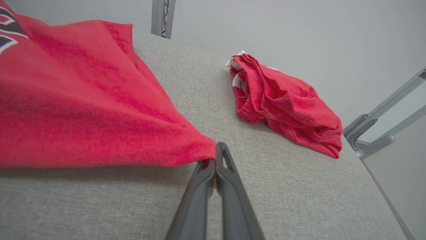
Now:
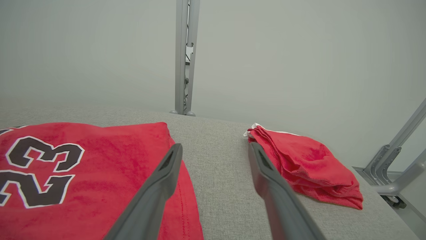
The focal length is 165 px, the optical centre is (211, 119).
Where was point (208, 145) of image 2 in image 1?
[179, 67]
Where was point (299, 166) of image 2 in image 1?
[285, 93]
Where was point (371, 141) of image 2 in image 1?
[351, 108]
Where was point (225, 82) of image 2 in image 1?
[216, 12]
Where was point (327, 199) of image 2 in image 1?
[305, 142]
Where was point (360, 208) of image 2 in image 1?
[336, 157]
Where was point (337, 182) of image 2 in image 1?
[322, 122]
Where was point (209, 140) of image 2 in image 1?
[182, 62]
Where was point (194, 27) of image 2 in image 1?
out of view
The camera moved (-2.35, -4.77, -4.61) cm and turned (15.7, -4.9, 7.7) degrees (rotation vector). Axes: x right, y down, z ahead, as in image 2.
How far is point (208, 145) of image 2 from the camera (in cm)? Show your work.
Match in image 1: (179, 67)
Lens distortion: small
Without the rotation = (179, 67) rotated by (-15.7, 4.9, -7.7) degrees = (191, 118)
Shift in y = 118 - 145 = -27 px
Pixels from centre = 118 - 119 = -1 px
Depth = (focal length * move down - pixels from centre * move ahead) / shift = (165 * (-4.77) - (-1) * (-4.61)) / (-27) = (-787.05 - 4.61) / (-27) = -791.66 / (-27) = 29.3 cm
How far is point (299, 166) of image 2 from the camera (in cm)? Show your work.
Match in image 1: (285, 93)
Lens distortion: small
Without the rotation = (285, 93) rotated by (-15.7, 4.9, -7.7) degrees = (300, 127)
Shift in y = 127 - 166 = -39 px
Pixels from centre = 127 - 119 = 8 px
Depth = (focal length * move down - pixels from centre * move ahead) / shift = (165 * (-4.77) - 8 * (-4.61)) / (-39) = (-787.05 - (-36.88)) / (-39) = -750.17 / (-39) = 19.2 cm
